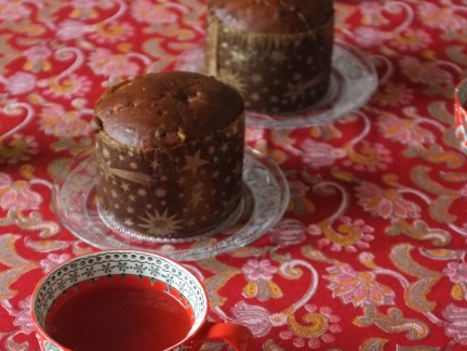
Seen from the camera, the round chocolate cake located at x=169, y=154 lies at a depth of 99.0 centimetres.
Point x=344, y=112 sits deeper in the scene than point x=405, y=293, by 19.0 centimetres.
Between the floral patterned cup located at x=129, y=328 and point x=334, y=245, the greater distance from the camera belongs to point x=334, y=245.
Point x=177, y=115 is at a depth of 99.8 centimetres.
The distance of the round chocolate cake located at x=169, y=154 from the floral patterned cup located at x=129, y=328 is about 16.6 centimetres.
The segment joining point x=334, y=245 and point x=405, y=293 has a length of 7.7 centimetres.
